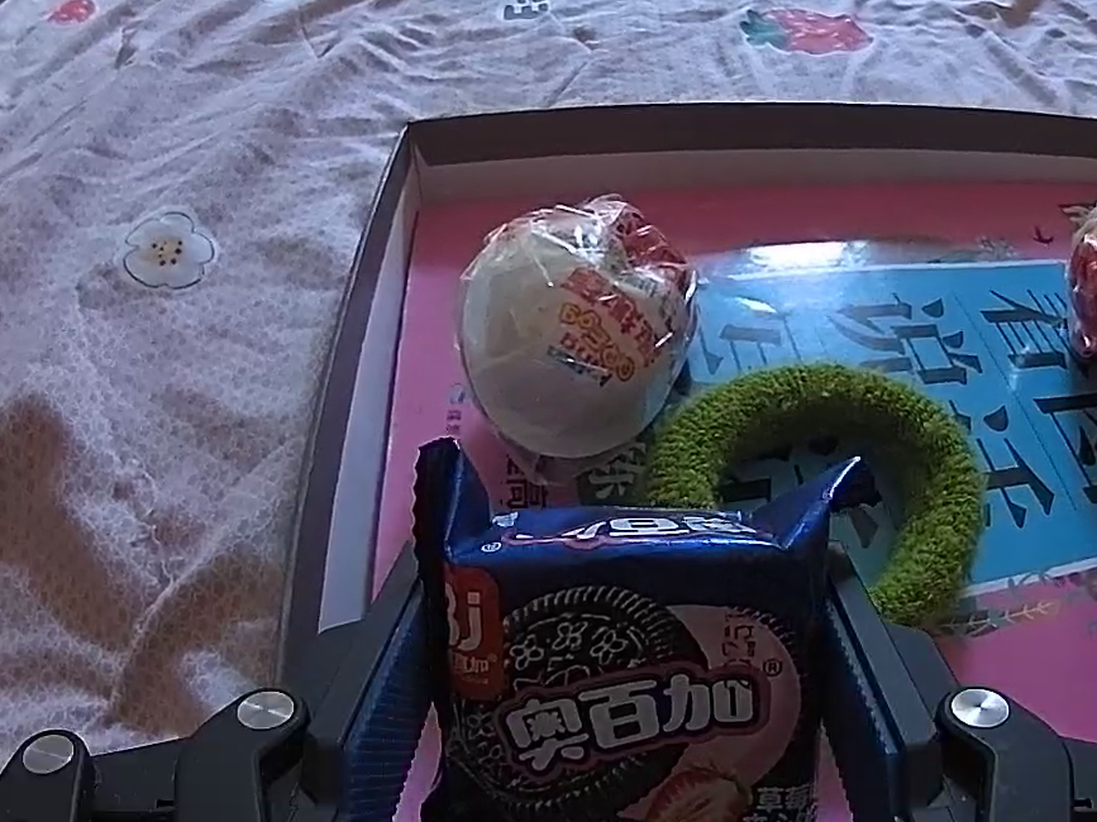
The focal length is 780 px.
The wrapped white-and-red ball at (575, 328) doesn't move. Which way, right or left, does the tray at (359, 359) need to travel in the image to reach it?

right

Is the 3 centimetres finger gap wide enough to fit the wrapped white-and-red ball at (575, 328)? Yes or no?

no

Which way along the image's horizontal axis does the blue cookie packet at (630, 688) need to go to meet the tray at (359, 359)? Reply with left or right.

left

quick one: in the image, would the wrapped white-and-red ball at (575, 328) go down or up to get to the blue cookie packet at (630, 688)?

down

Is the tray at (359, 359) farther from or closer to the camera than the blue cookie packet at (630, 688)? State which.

farther

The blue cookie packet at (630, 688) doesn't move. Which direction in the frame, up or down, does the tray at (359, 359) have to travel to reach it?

down

